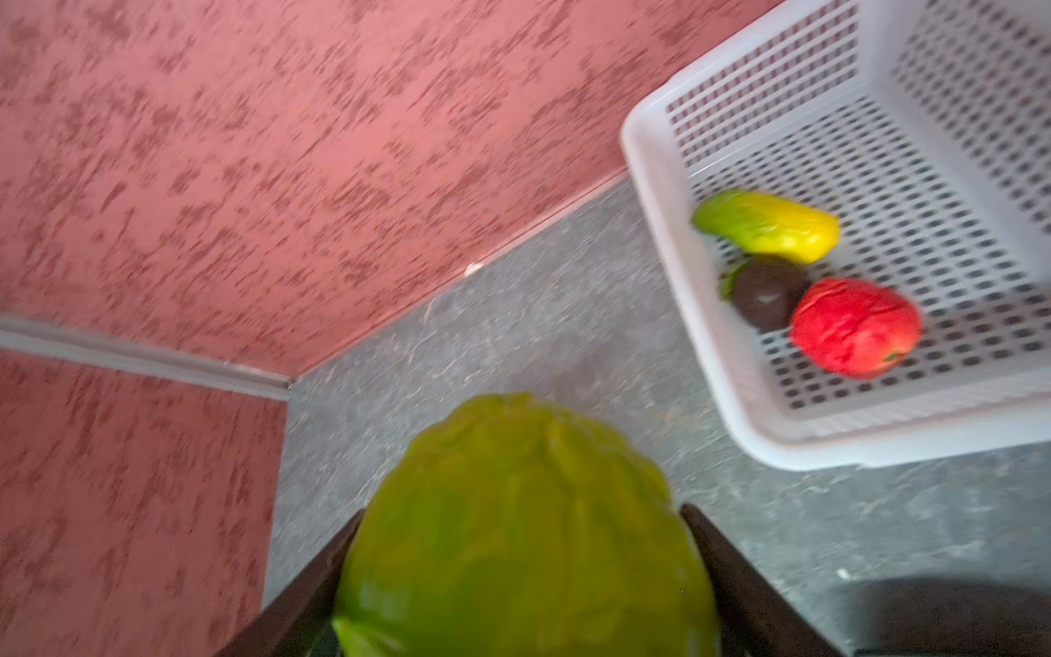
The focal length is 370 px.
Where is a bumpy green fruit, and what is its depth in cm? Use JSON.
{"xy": [512, 568], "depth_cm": 6.3}
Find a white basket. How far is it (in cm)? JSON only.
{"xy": [910, 441], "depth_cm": 20.7}
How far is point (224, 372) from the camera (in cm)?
76.8
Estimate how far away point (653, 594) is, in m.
0.063
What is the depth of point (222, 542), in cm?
68.3
